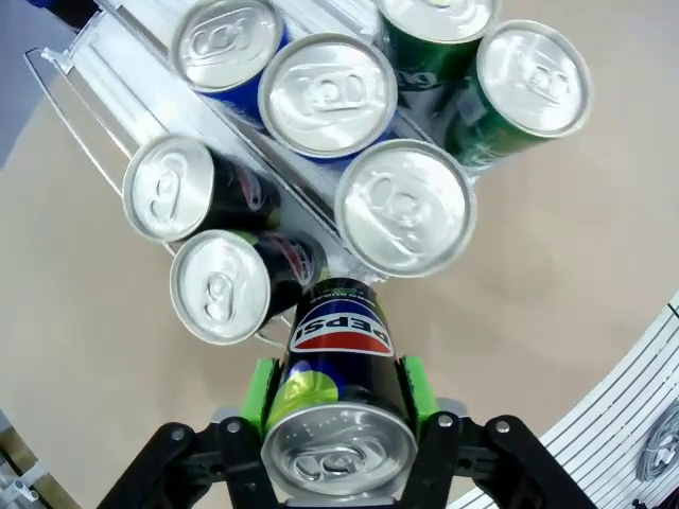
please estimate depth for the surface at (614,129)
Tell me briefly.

Looks like 10.1 inches.

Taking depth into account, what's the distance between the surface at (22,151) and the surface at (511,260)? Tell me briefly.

approx 19.6 inches

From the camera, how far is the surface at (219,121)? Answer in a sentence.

That's 11.0 inches.

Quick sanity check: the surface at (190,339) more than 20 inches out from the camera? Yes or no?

no

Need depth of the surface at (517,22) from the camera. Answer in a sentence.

It's roughly 5.0 inches from the lens.

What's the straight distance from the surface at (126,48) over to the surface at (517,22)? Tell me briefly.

Straight line: 12.7 inches.

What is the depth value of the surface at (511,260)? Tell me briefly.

About 10.9 inches from the camera.

